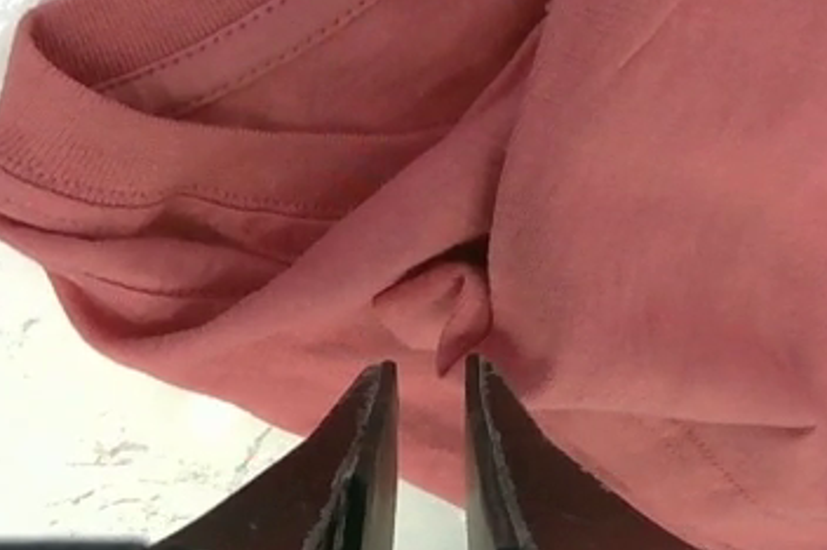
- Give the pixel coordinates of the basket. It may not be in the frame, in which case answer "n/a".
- n/a
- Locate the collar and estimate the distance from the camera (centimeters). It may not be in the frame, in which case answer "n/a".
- [177, 57], 16 cm
